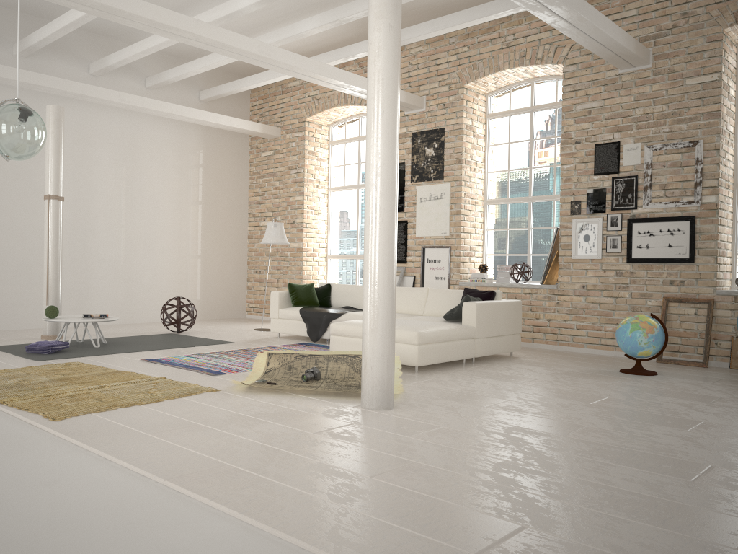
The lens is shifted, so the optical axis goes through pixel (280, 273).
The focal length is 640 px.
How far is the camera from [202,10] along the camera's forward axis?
9478 millimetres

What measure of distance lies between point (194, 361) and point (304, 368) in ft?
4.42

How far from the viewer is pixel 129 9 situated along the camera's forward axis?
6335 mm

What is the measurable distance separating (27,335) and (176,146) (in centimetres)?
444

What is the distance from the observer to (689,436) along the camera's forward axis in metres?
4.01

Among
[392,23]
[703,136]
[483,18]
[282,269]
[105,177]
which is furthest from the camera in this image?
[282,269]

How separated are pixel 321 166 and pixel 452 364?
604cm

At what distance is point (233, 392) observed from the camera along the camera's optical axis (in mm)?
5173

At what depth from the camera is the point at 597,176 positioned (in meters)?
8.05

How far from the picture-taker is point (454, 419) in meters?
4.36

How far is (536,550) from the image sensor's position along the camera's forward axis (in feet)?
7.62

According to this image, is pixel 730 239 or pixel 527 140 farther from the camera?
pixel 527 140

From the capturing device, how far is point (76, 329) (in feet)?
25.3

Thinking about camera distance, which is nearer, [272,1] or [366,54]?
[272,1]

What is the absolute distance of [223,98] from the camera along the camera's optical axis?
40.6 feet

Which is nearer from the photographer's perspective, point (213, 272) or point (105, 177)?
point (105, 177)

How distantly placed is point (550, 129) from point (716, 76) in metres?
2.27

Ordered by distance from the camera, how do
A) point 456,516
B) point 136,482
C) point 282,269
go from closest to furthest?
point 456,516, point 136,482, point 282,269

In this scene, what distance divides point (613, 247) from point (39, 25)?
345 inches

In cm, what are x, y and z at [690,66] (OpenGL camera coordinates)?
(467, 236, -732)

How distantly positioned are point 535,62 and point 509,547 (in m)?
7.80

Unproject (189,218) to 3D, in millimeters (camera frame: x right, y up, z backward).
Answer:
(-1687, 1012, -11877)

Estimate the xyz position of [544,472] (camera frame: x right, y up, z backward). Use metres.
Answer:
(1.33, -1.00, -3.24)
